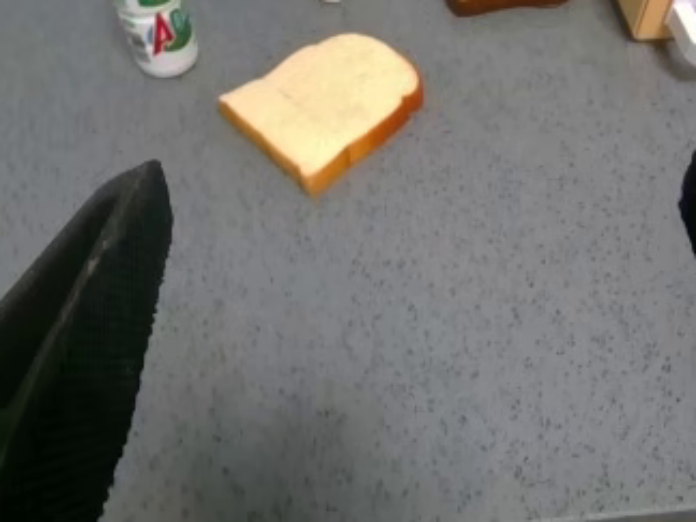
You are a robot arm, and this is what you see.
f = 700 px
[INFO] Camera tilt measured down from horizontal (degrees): 58
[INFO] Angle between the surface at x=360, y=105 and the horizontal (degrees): 1
